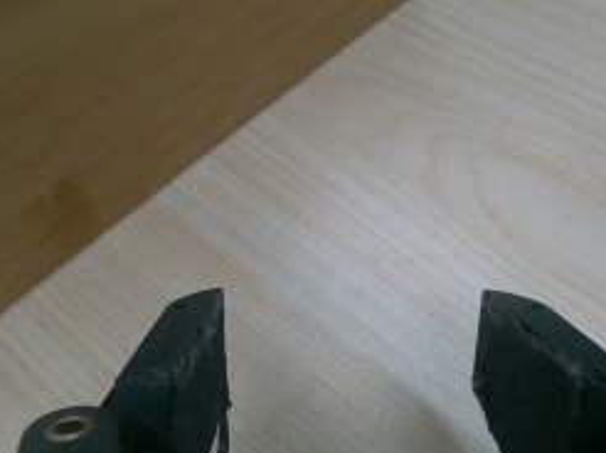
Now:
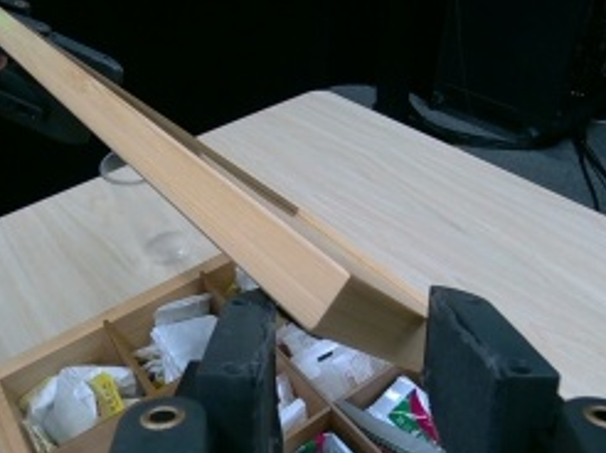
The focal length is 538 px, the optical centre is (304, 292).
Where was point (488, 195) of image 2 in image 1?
out of view
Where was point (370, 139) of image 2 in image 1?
out of view
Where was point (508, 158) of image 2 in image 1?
out of view
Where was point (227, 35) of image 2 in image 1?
out of view
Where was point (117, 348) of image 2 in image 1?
out of view
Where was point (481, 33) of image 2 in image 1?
out of view
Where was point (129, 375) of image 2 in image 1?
out of view
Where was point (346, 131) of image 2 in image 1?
out of view
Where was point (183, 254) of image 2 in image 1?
out of view
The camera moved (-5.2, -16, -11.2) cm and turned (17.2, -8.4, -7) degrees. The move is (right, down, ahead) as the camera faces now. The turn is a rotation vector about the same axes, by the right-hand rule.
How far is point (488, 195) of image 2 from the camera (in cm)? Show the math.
Match in image 1: out of view, so can't triangulate
Depth ≈ 53.8 cm
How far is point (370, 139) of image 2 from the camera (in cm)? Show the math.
Match in image 1: out of view, so can't triangulate
Depth ≈ 63.3 cm
